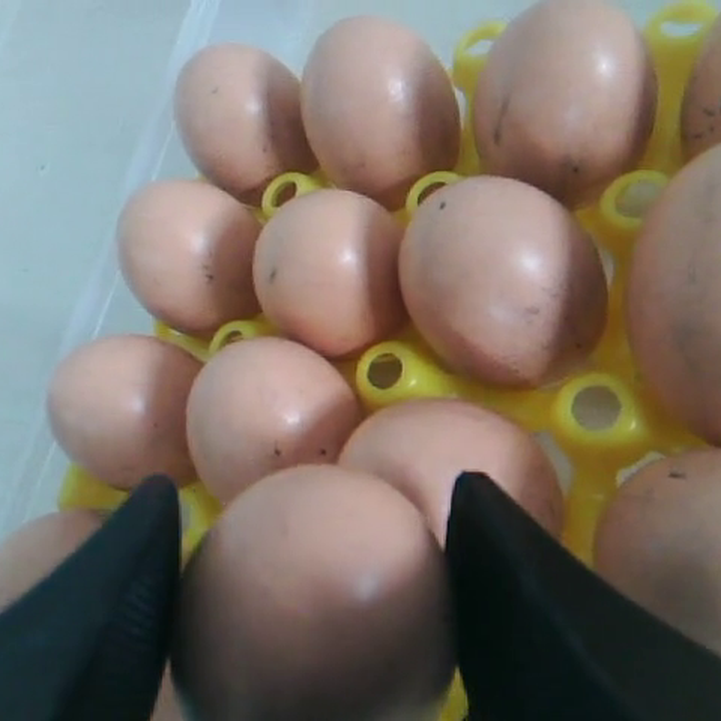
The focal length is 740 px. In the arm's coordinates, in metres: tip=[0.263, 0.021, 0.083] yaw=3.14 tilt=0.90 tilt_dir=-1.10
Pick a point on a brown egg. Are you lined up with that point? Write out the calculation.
Brown egg: at (316, 616)
Going straight down, the gripper lands at: (315, 527)
Error right in the picture ≈ 0.012 m
Error up in the picture ≈ -0.014 m
Picture right, in the arm's axes = (cos(yaw), sin(yaw)) = (cos(3.14), sin(3.14)) = (-1.000, 0.002)
Picture up, in the arm's axes = (-sin(yaw), cos(yaw)) = (-0.002, -1.000)
Move = error right · picture right + error up · picture up = 0.012 · (-1.000, 0.002) + (-0.014) · (-0.002, -1.000) = (-0.012, 0.014) m
Target = tip + move = (0.263, 0.021) + (-0.012, 0.014) = (0.251, 0.035) m
Length of the move = √((-0.012)² + 0.014²) = 0.018 m
Lined up (within 0.02 m)? 0.018 < 0.02, so yes
